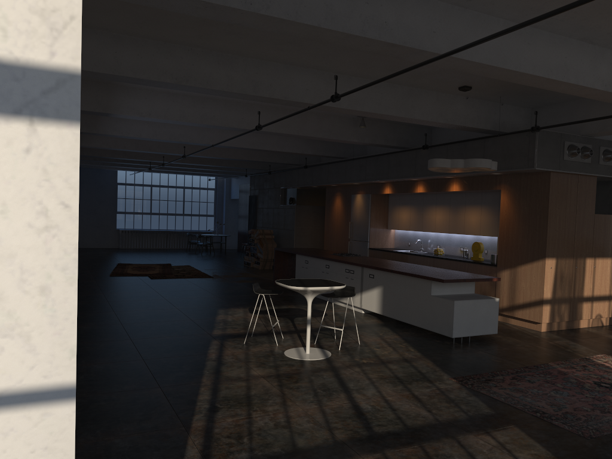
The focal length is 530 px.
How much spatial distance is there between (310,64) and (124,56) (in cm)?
249

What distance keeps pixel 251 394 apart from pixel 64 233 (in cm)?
447

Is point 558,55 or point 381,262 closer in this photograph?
point 558,55

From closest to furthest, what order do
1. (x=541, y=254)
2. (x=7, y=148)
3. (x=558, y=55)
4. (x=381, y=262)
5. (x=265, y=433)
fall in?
(x=7, y=148) → (x=265, y=433) → (x=558, y=55) → (x=541, y=254) → (x=381, y=262)

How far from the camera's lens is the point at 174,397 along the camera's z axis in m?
5.18

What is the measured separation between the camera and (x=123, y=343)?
716 centimetres

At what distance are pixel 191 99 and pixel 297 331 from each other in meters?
4.80

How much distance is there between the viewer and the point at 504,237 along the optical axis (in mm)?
9673

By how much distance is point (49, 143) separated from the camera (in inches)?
45.4

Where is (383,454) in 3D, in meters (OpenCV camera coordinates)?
(0.43, 1.65, 4.10)

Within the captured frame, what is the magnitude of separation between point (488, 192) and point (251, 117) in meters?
5.00

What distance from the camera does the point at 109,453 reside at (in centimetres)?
394

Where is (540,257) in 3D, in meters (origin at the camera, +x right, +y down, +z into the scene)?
(3.59, 0.27, 8.96)

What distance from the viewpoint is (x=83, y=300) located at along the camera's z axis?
10329 mm

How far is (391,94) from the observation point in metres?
8.40

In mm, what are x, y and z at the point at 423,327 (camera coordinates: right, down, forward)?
(1504, 1364, 8382)

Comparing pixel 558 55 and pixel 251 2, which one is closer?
pixel 251 2

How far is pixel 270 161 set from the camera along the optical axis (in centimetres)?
1673

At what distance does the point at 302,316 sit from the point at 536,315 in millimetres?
4067

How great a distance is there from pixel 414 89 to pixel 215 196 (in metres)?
19.2

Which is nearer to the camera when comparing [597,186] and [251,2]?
[251,2]

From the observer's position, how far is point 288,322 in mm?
8994

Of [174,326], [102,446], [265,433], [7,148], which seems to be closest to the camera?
[7,148]
